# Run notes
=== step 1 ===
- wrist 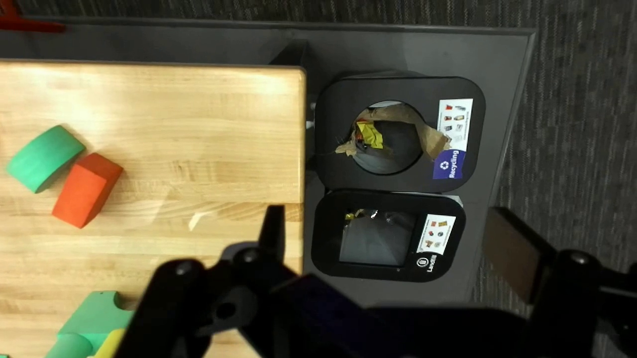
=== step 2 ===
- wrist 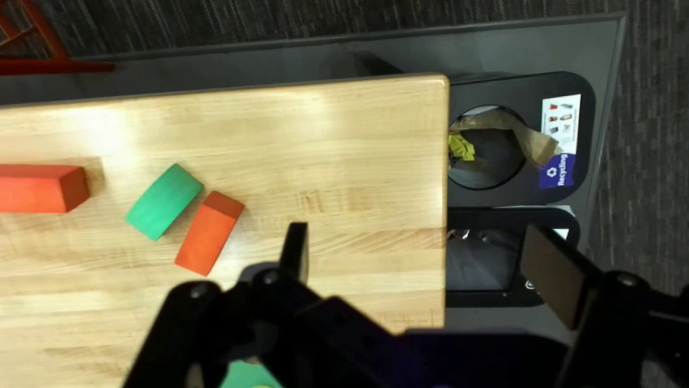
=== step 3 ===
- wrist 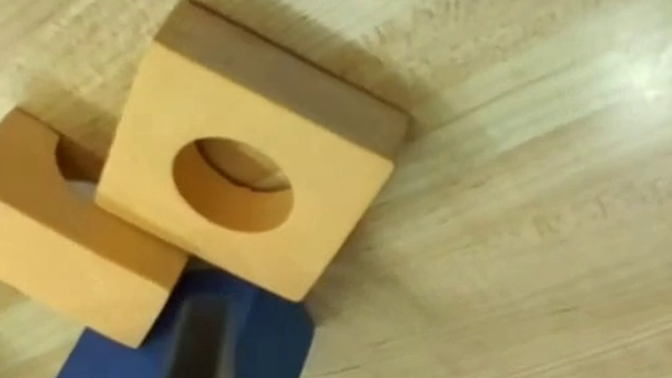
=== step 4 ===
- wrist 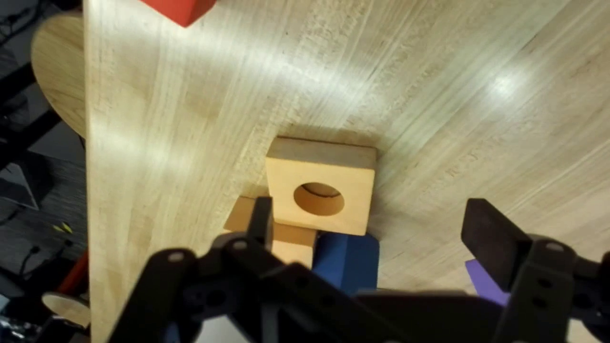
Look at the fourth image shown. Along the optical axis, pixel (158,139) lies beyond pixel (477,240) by 141 millimetres.
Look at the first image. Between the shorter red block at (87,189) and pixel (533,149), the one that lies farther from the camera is pixel (533,149).
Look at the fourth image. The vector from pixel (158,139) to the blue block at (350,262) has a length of 185 millimetres.
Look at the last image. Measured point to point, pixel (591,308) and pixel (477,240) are 43 millimetres apart.
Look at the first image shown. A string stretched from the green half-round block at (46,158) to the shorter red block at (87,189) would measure 50 millimetres.
